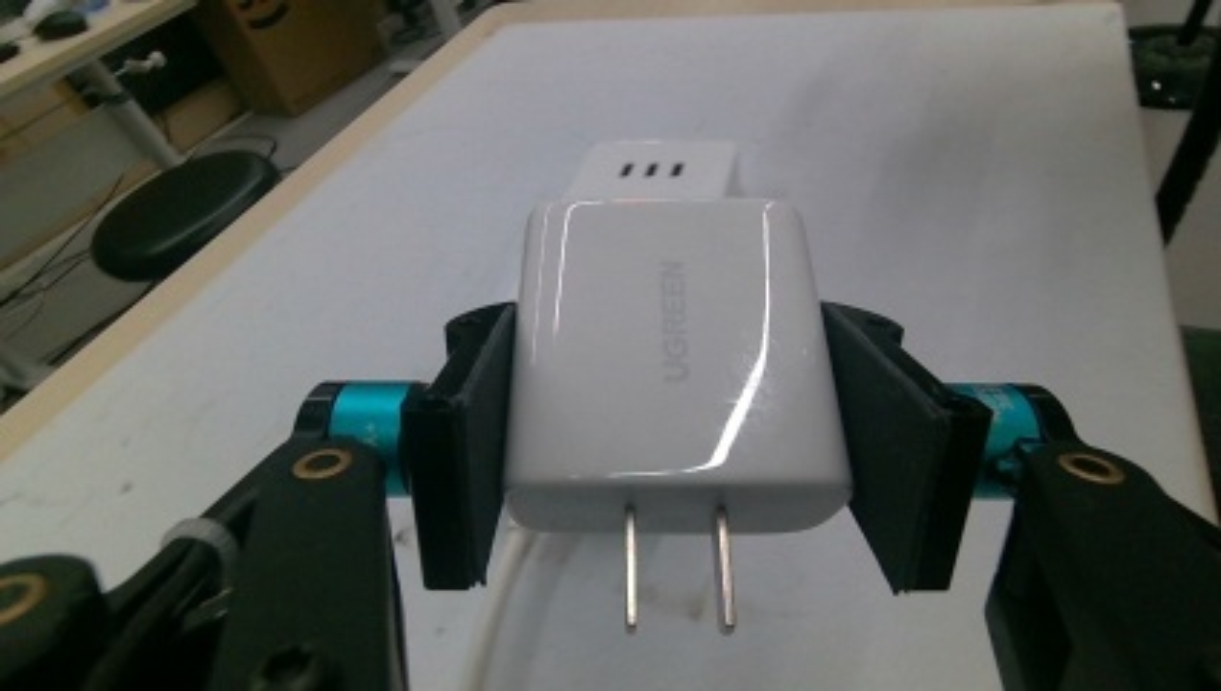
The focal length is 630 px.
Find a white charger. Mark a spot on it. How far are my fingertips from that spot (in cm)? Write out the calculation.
Where the fingertips would meet: pixel (667, 380), depth ≈ 11.2 cm
White charger: pixel (675, 433), depth ≈ 9.1 cm
Forward = object depth − fingertip depth = 9.1 − 11.2 = -2.1 cm
Right of the fingertips ≈ -0.1 cm
Down from the fingertips ≈ 0.6 cm
Total distance = √(forward² + right² + down²) = √((-2.1)² + (-0.1)² + 0.6²) = 2.2 cm
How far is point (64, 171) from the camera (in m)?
1.673
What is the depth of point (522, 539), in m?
0.219
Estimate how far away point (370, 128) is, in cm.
55.0
